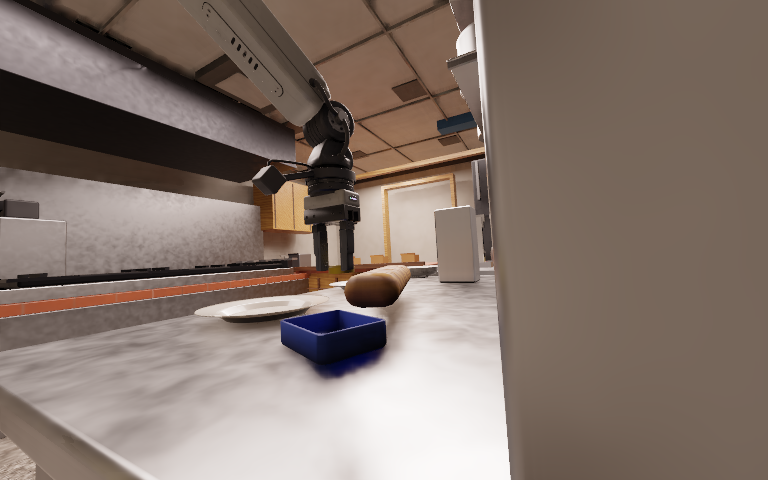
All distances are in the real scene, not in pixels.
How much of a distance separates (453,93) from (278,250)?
4.442 m

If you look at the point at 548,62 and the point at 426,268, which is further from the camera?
the point at 426,268

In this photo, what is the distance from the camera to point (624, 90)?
6.0 cm

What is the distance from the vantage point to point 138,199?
12.028 feet

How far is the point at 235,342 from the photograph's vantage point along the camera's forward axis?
0.437 metres

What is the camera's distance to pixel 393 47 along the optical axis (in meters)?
2.902

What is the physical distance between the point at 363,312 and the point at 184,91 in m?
3.559

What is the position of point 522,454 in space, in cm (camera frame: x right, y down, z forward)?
(3.3, 5.1, 6.8)

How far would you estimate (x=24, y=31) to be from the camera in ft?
6.728

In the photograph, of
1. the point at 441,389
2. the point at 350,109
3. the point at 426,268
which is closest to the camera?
the point at 441,389

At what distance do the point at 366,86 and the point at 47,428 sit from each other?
389.0 centimetres

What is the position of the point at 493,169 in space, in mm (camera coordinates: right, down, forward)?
(28, -18, 73)

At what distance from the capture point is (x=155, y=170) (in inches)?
164.52

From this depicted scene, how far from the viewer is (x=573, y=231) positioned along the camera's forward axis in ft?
0.210

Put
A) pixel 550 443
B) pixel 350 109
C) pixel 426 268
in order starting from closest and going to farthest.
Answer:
pixel 550 443, pixel 426 268, pixel 350 109

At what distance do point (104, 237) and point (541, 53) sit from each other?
4.657 metres

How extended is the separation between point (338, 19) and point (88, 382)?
3.055 meters

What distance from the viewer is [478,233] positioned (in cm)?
216.7

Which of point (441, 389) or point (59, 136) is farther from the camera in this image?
point (59, 136)

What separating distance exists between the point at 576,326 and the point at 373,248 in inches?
285.53

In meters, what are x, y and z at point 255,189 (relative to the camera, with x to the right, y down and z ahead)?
(-2.407, -0.946, 5.365)

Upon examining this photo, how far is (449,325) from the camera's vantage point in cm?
46.8
